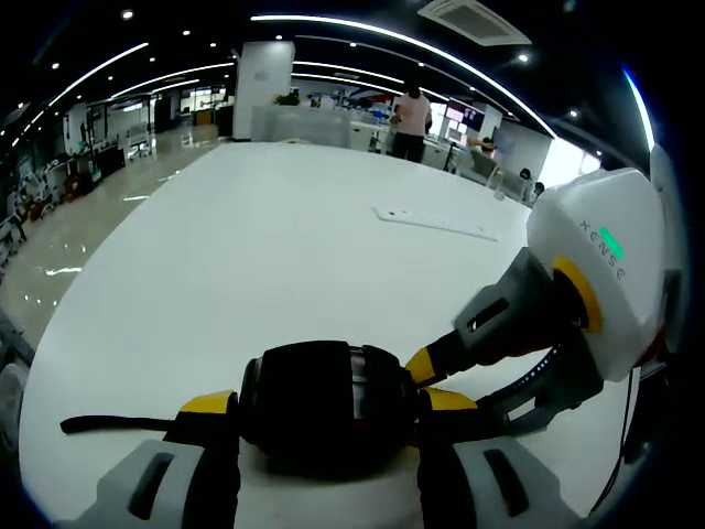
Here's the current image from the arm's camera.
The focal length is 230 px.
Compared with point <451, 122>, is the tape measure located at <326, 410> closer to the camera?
Yes.

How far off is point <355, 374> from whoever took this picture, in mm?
79 mm.

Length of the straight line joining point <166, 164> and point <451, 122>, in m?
4.862 m.

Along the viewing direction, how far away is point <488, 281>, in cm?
30.0 cm.

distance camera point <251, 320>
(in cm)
18.9 cm.

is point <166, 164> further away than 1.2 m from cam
Yes.

